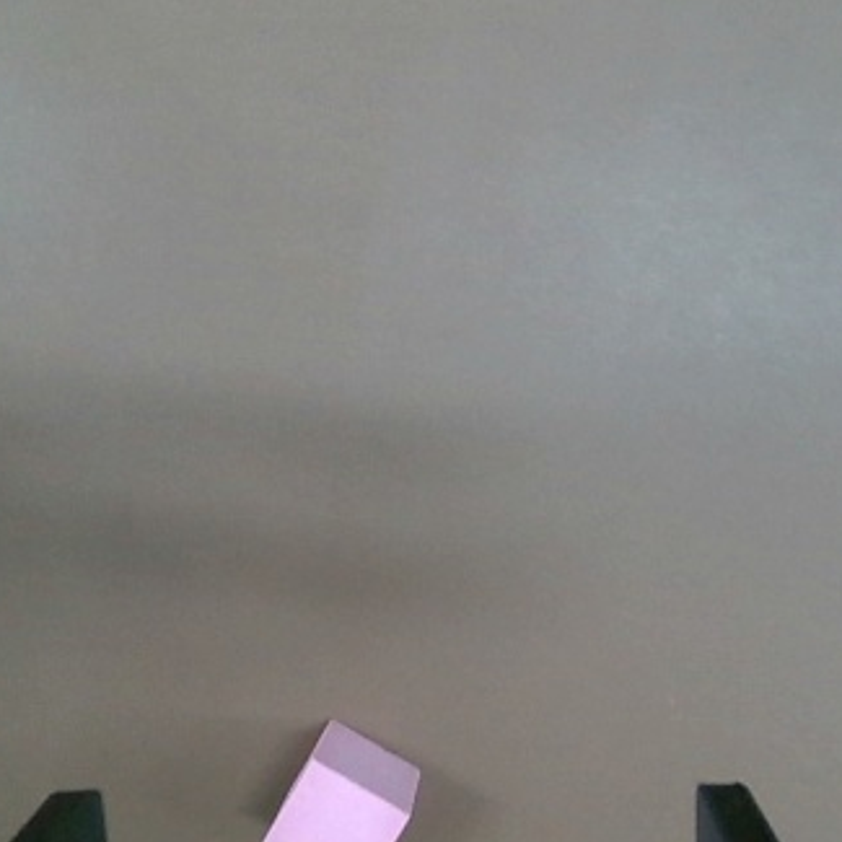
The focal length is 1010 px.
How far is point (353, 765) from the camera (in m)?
0.57
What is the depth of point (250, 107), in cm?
56.4
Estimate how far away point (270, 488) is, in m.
0.59
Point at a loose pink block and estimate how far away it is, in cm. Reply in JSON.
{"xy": [343, 807], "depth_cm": 54.9}
